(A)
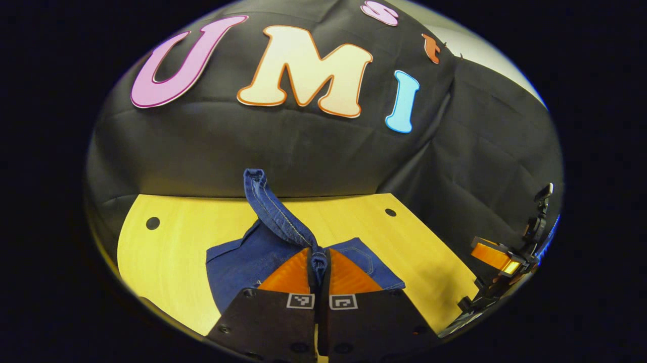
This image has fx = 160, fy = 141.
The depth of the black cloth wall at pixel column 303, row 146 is 43.5 centimeters.
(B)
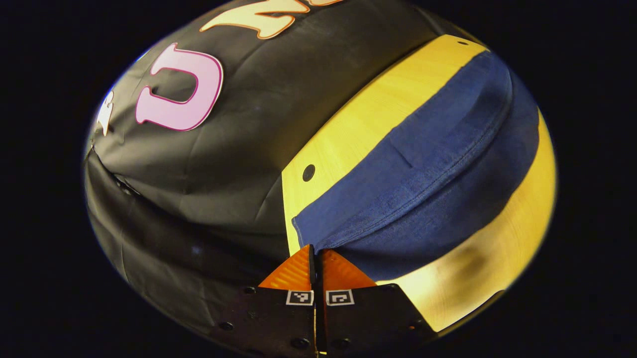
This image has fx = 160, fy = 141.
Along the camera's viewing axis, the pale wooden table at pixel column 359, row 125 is 36.5 centimeters out.
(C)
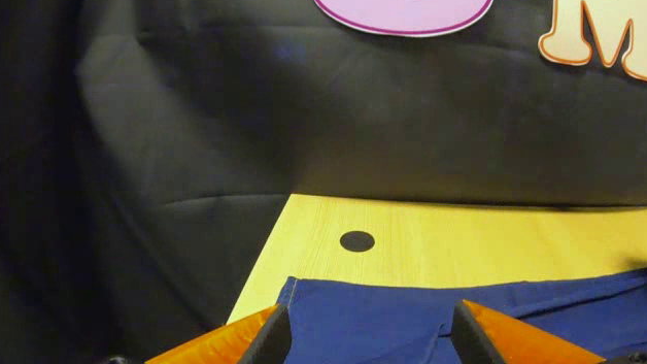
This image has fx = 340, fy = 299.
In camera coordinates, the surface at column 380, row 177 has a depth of 58.1 centimeters.
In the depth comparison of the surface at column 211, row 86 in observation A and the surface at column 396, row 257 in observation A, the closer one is the surface at column 211, row 86 in observation A.
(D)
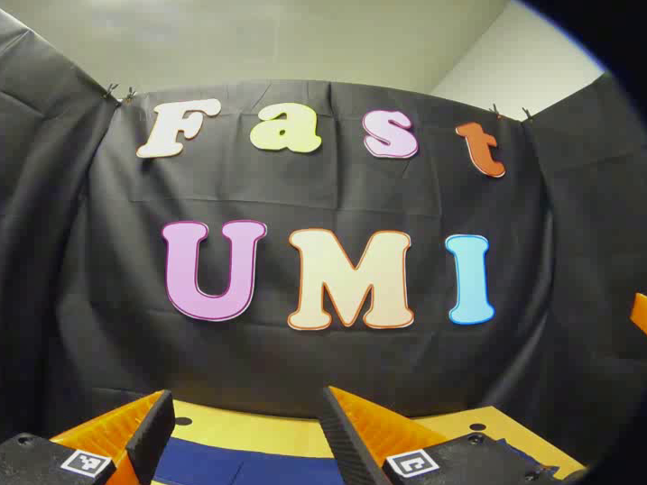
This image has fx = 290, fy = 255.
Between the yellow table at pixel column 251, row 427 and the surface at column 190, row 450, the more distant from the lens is the yellow table at pixel column 251, row 427.
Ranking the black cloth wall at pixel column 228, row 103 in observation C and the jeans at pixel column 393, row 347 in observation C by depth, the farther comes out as the black cloth wall.
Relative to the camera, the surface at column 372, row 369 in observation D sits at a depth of 69.9 centimeters.
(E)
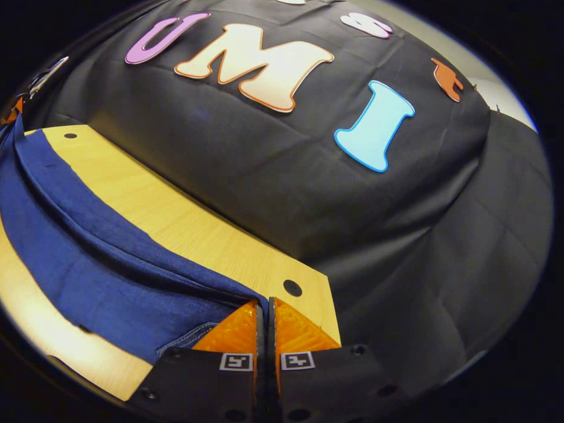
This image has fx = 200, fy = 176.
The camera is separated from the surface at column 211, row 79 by 28.1 centimeters.
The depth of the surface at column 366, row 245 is 52.5 centimeters.
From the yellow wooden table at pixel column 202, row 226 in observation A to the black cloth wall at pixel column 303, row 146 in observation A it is 38.0 centimeters.
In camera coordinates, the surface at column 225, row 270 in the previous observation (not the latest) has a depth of 72.9 centimeters.
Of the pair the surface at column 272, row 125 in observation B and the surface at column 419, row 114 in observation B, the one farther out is the surface at column 272, row 125 in observation B.
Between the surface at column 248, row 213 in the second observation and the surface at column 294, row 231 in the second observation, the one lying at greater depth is the surface at column 248, row 213 in the second observation.
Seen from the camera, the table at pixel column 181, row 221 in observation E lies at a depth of 36.5 centimeters.
